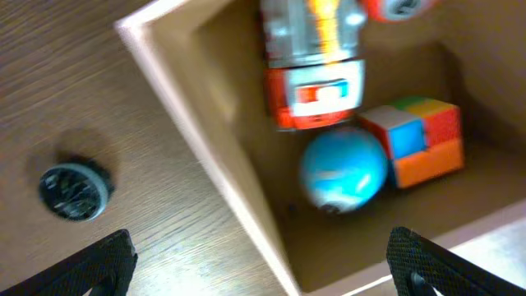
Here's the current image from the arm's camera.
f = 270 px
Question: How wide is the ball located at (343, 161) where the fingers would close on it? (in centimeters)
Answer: 6.2 centimeters

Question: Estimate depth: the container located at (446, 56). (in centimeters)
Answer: 21.2 centimeters

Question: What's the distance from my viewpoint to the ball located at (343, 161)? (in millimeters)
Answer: 185 millimeters

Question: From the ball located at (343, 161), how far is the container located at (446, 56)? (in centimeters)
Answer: 12.7 centimeters

